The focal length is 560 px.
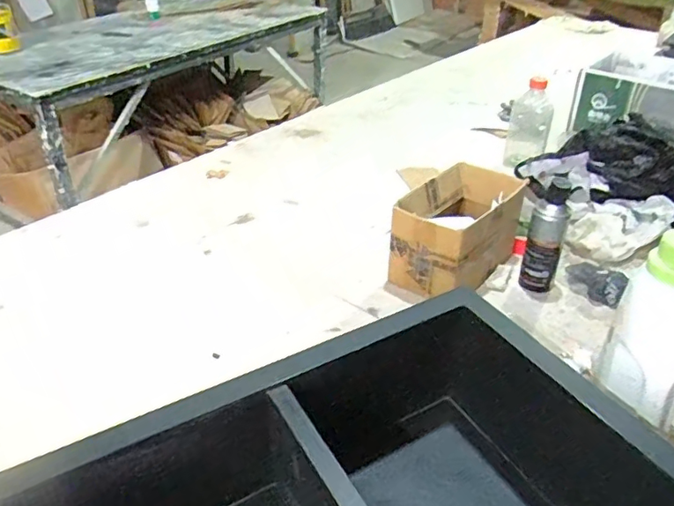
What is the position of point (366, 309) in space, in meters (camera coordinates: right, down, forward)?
(0.048, 0.093, 0.909)

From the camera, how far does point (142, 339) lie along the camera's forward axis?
2.860 feet

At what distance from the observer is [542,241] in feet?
2.956

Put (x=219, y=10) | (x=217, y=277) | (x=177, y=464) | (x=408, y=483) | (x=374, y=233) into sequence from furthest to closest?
(x=219, y=10) > (x=374, y=233) > (x=217, y=277) > (x=408, y=483) > (x=177, y=464)

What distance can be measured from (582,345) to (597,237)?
0.253 metres

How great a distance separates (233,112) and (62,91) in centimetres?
93.8

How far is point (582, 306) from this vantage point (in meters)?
0.927

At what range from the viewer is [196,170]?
1.292 meters

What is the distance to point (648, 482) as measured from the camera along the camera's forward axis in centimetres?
50.5

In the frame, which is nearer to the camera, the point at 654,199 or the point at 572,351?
the point at 572,351

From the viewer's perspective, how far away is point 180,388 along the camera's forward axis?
806 millimetres

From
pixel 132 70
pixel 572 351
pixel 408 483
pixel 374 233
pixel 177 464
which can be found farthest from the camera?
pixel 132 70

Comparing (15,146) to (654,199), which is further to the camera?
(15,146)

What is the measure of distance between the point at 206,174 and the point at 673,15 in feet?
5.160

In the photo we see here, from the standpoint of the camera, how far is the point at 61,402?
2.560 feet

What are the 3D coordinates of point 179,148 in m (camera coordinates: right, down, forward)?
(-0.697, -0.462, 2.475)

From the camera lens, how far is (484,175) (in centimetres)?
99.2

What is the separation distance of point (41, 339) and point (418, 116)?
3.552 ft

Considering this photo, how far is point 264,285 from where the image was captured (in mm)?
968

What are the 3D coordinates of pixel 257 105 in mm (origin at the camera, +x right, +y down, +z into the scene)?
(-399, -744, 2813)

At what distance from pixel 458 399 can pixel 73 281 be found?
68.1cm

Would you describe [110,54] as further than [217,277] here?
Yes

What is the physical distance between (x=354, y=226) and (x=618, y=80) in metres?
0.675
